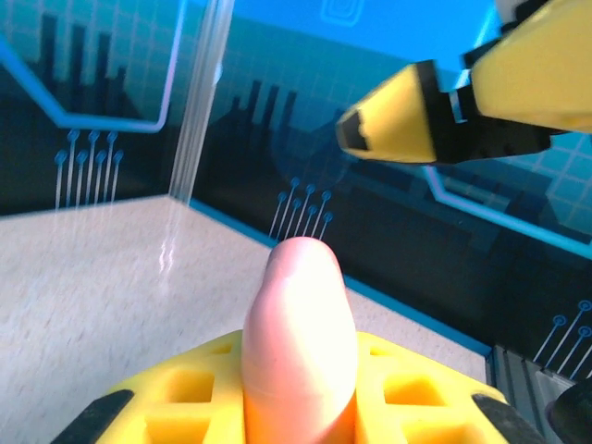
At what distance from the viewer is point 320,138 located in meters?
0.706

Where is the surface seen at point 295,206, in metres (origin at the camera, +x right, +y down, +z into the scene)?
(-0.001, -0.031, 0.755)

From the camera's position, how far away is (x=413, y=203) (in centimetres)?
64.9

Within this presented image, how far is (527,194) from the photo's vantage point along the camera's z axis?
22.44 inches

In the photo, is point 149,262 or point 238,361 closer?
point 238,361

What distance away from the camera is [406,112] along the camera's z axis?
0.201m

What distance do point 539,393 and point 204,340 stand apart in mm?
489

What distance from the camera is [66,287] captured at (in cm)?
43.3

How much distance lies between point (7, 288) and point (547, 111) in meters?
0.510

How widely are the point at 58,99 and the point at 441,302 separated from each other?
0.728 meters

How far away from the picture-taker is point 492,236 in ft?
1.972

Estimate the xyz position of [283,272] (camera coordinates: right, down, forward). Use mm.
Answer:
(-3, 11, 76)

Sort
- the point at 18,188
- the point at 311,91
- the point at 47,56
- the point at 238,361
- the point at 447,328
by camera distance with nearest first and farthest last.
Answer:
the point at 238,361 < the point at 47,56 < the point at 18,188 < the point at 447,328 < the point at 311,91

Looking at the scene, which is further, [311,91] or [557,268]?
[311,91]

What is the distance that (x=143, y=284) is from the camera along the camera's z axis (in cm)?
48.5

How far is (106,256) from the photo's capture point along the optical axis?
0.520 metres

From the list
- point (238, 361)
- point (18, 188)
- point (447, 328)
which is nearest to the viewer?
point (238, 361)

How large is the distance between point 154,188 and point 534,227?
2.446ft

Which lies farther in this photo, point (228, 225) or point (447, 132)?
point (228, 225)

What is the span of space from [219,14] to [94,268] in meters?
0.558

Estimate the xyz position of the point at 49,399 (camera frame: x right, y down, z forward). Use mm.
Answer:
(-207, 149, 299)

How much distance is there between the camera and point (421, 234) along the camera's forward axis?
65.2 centimetres

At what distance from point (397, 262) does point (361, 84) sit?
1.100 feet
